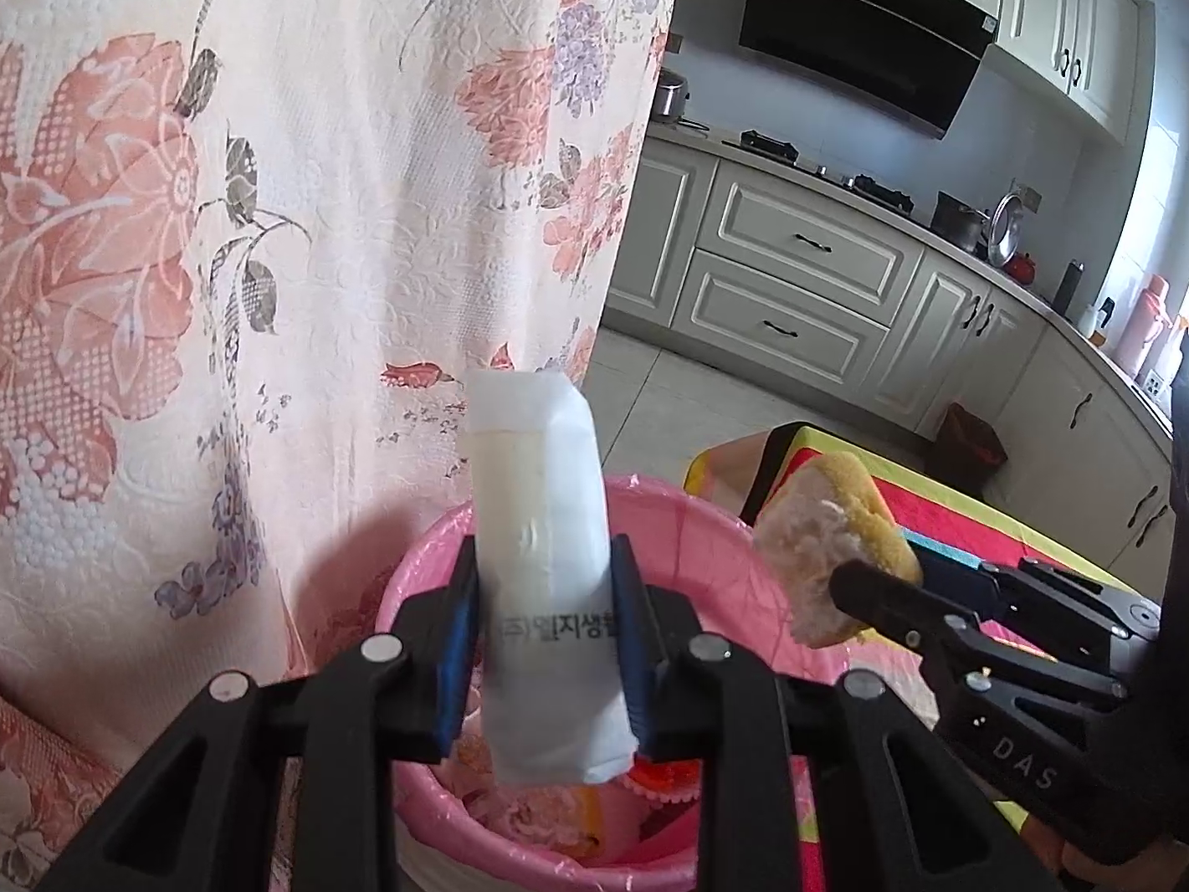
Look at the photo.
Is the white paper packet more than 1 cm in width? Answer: Yes.
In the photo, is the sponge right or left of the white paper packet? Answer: right
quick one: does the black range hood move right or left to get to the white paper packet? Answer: left
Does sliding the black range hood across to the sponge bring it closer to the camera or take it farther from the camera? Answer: closer
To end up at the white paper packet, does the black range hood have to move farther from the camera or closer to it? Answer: closer
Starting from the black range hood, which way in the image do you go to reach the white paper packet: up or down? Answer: down
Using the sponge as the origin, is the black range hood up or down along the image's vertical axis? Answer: up
